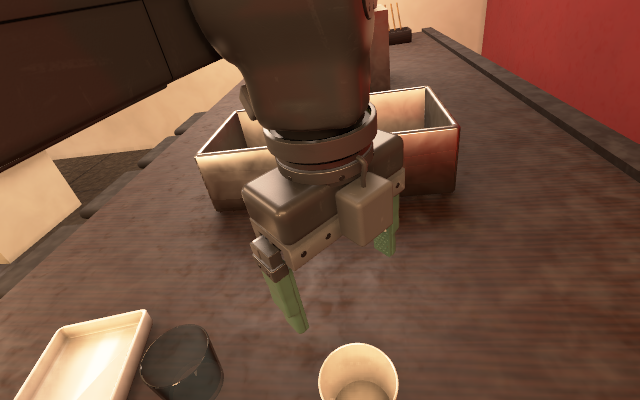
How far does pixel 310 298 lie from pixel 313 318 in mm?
38

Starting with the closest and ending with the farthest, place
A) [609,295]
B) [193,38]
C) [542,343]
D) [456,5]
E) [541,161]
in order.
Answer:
1. [193,38]
2. [542,343]
3. [609,295]
4. [541,161]
5. [456,5]

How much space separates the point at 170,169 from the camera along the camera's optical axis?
102.9cm

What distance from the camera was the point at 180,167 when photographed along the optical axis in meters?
1.03

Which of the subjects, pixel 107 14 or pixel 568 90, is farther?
pixel 568 90

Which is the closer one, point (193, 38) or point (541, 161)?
point (193, 38)

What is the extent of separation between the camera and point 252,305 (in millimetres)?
521

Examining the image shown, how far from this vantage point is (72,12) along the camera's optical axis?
0.317 feet

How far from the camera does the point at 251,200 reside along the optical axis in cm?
19.7

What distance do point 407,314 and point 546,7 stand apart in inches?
106.54

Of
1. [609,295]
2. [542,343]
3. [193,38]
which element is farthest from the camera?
[609,295]

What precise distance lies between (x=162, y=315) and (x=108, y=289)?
0.511 feet

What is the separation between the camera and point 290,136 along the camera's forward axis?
18.0 cm

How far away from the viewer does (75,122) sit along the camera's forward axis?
99 millimetres

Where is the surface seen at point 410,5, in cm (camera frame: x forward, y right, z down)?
(325.7, 90.9, -195.5)

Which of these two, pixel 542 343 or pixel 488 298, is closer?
pixel 542 343

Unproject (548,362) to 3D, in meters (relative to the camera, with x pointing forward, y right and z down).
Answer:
(0.383, 0.270, 0.192)

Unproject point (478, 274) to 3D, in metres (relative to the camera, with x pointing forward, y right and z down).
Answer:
(0.505, 0.247, 0.116)

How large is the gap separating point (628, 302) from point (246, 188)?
1.733 ft

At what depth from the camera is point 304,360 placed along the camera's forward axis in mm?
431

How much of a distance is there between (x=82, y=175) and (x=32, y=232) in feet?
4.47

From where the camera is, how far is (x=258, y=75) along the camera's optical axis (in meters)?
0.16

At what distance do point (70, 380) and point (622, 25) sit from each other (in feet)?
8.03
